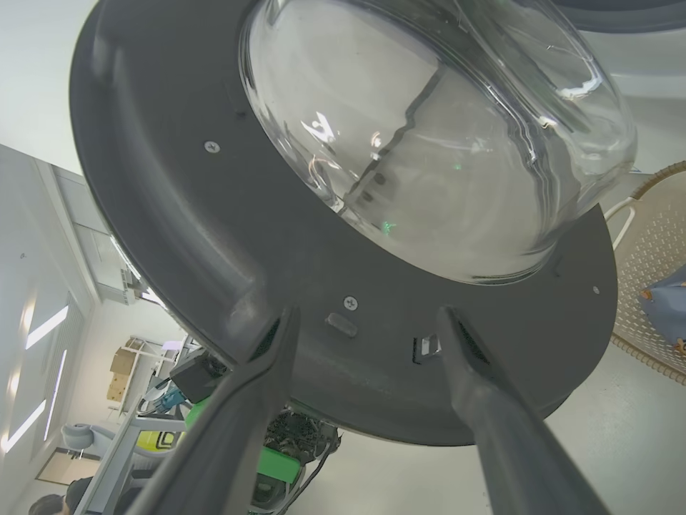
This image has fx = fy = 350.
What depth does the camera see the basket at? 42.4 centimetres
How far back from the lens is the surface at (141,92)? 14.6 centimetres
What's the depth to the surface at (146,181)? 13.6 centimetres
